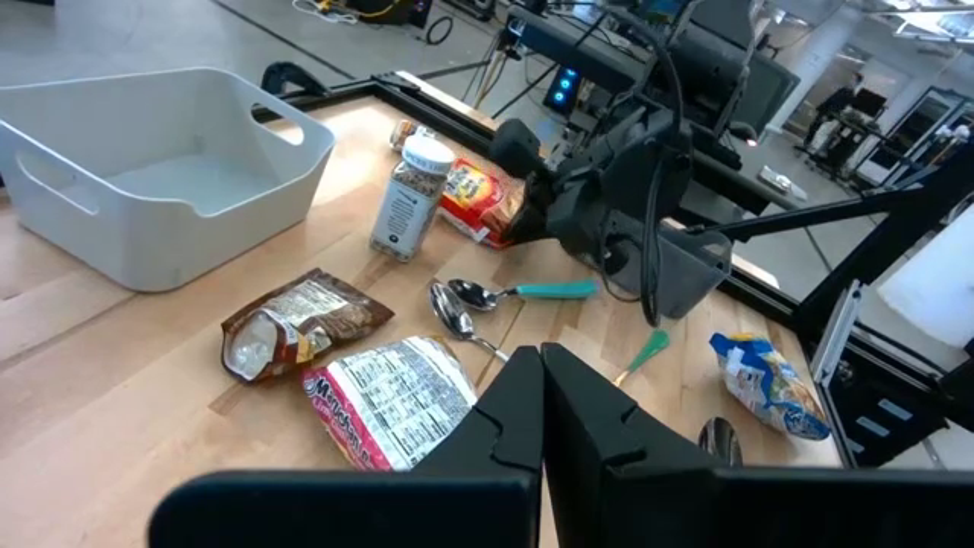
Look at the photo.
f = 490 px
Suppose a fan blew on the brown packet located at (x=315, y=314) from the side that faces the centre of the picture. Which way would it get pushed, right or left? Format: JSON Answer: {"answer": "left"}
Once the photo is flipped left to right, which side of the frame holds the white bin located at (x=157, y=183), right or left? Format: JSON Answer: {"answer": "right"}
